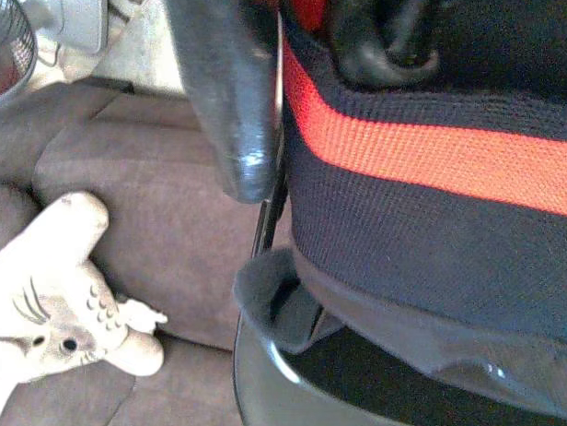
What's the length of the vector from pixel (99, 415) to the fan at (6, 37)?
(A) 27.3 cm
(B) 124.7 cm
(C) 45.3 cm
(D) 75.1 cm
Answer:
(D)
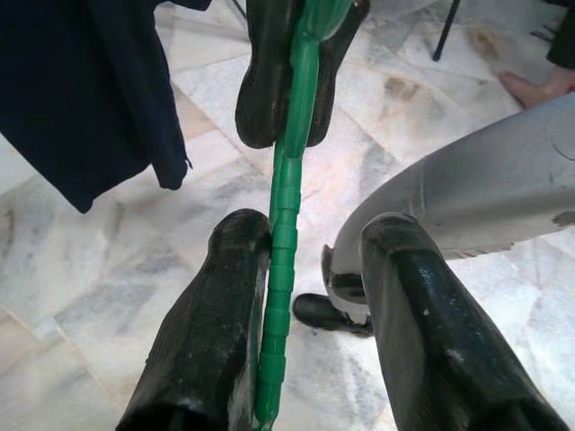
What's the length of the vector from pixel (532, 193) to pixel (513, 144)?
Answer:
3.3 cm
